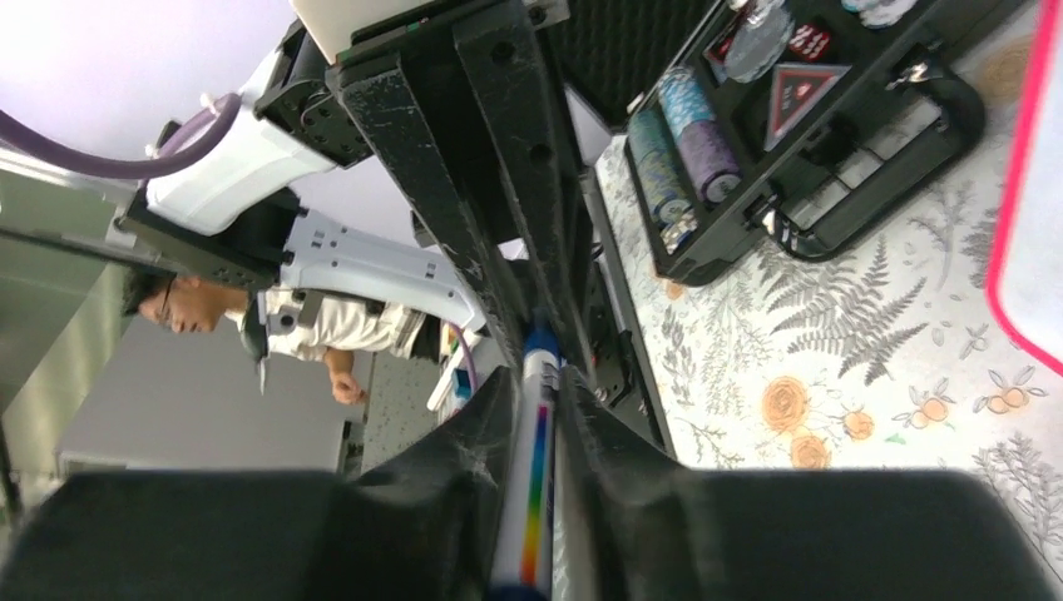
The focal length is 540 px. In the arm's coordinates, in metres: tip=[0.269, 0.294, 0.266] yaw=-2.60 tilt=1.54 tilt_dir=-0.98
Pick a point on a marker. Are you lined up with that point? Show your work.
Marker: pixel (522, 570)
Going straight down, the gripper lands at: (1029, 503)
Offset right in the picture ~ 0.039 m (measured in the arm's xy plane; from this camera angle, the point appears left of the landing spot)
Offset up in the picture ~ -0.059 m
Picture right, in the arm's axes = (cos(yaw), sin(yaw)) = (cos(-2.60), sin(-2.60)) = (-0.857, -0.516)
Picture up, in the arm's axes = (-sin(yaw), cos(yaw)) = (0.516, -0.857)
Move = offset right * picture right + offset up * picture up = 0.039 * (-0.857, -0.516) + (-0.059) * (0.516, -0.857) = (-0.064, 0.030) m
Goal = tip + move = (0.269, 0.294) + (-0.064, 0.030) = (0.205, 0.324) m
Length of the move = sqrt((-0.064)**2 + 0.030**2) = 0.071 m
Lined up (within 0.02 m)? 0.071 >= 0.02, so no
